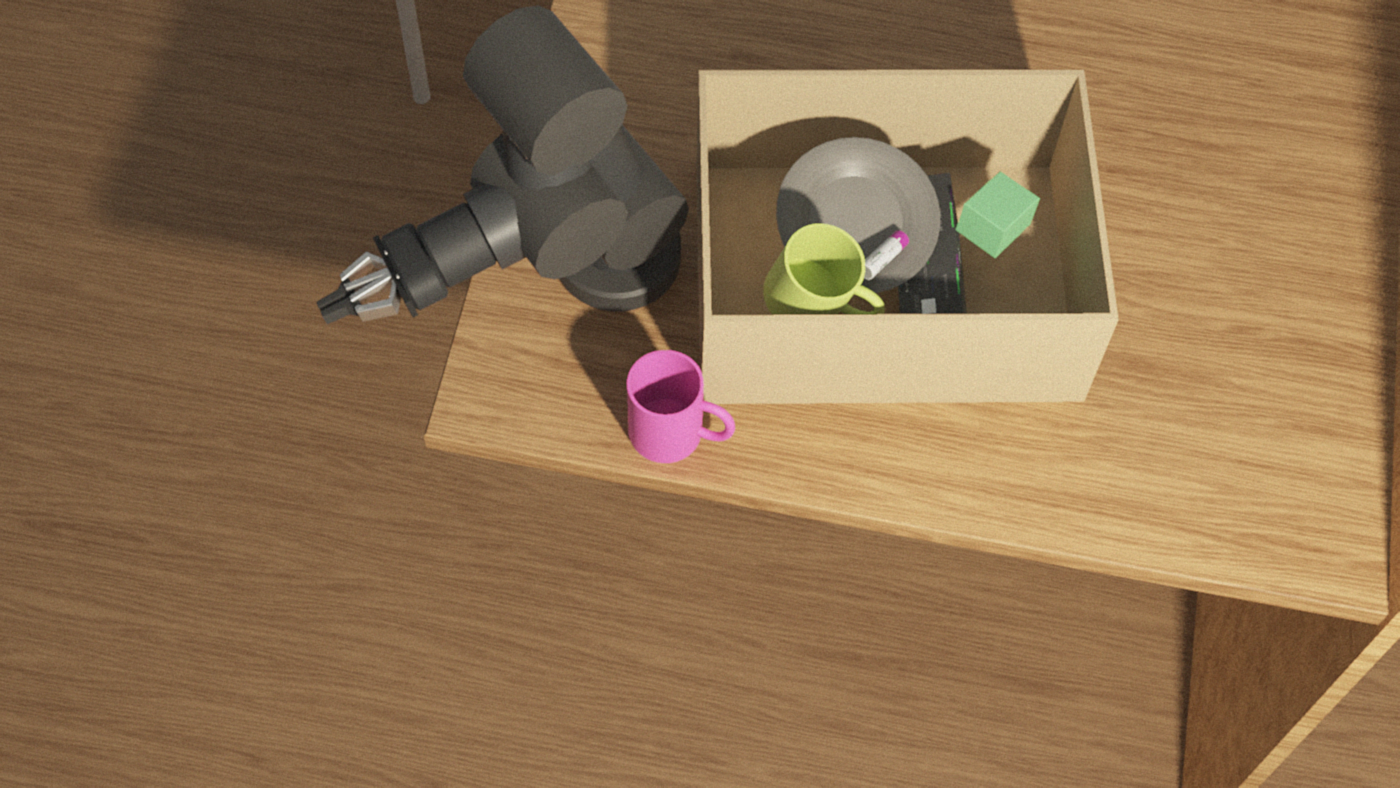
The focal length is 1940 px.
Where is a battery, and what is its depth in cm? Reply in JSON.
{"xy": [885, 253], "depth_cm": 195.7}
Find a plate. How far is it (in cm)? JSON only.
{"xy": [863, 202], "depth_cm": 200.2}
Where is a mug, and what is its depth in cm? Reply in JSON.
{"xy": [818, 275], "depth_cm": 195.8}
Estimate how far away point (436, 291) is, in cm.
179.2
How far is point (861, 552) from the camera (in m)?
2.893
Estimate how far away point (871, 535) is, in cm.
290.6
